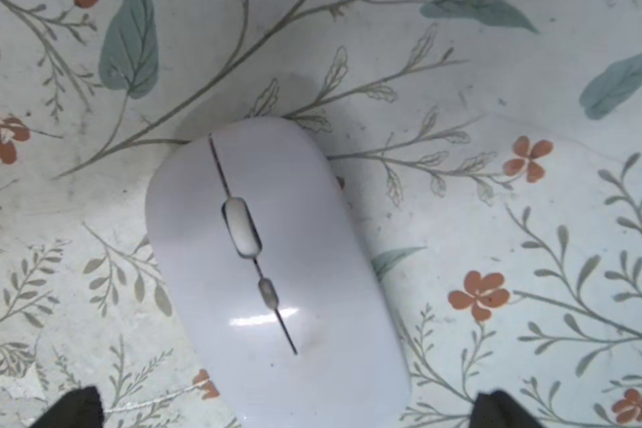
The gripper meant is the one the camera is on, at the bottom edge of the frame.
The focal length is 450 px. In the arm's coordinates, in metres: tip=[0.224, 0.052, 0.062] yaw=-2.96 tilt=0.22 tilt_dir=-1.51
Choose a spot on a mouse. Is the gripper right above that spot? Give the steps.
Mouse: pixel (277, 298)
Where the gripper would land: (291, 314)
Offset right in the image ≈ -0.003 m
Offset up in the image ≈ 0.005 m
Image right, in the arm's axes = (cos(yaw), sin(yaw)) = (cos(-2.96), sin(-2.96)) = (-0.984, -0.181)
Image up, in the arm's axes = (-sin(yaw), cos(yaw)) = (0.181, -0.984)
Move = offset right × image right + offset up × image up = -0.003 × (-0.984, -0.181) + 0.005 × (0.181, -0.984) = (0.004, -0.004) m
Goal = tip + move = (0.224, 0.052) + (0.004, -0.004) = (0.228, 0.048) m
Length of the move = √(0.004² + (-0.004)²) = 0.006 m
Lined up (within 0.02 m)? 0.006 < 0.02, so yes
